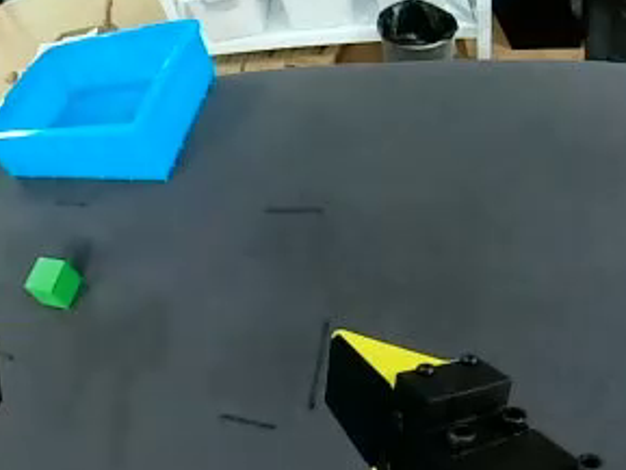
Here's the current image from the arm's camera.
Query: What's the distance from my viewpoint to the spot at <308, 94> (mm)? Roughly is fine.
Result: 429 mm
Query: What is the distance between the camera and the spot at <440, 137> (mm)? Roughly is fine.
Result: 366 mm
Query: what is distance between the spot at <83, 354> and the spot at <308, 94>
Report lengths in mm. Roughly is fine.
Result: 307 mm
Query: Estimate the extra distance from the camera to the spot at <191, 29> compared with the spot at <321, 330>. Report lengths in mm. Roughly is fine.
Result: 118 mm
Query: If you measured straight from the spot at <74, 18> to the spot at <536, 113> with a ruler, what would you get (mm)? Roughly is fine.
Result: 2828 mm
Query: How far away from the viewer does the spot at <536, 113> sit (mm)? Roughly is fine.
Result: 359 mm
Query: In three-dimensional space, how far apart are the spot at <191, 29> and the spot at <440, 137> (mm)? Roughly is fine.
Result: 260 mm
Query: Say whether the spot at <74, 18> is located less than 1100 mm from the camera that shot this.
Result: No
